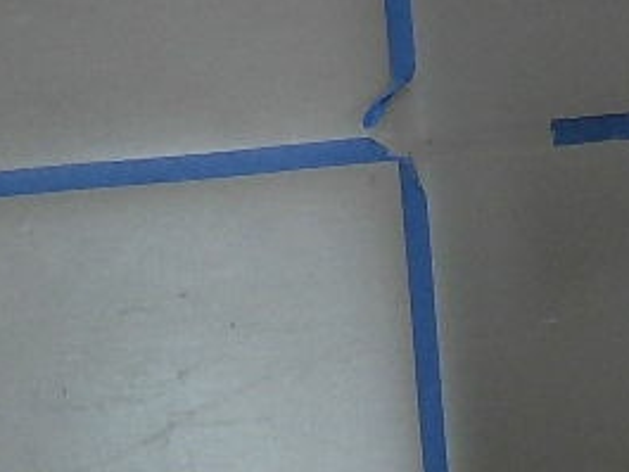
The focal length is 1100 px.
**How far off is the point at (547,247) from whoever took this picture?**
43.6 cm

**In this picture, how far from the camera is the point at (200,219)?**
45.0 cm

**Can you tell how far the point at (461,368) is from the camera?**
44.4 cm

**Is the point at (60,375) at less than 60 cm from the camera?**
yes

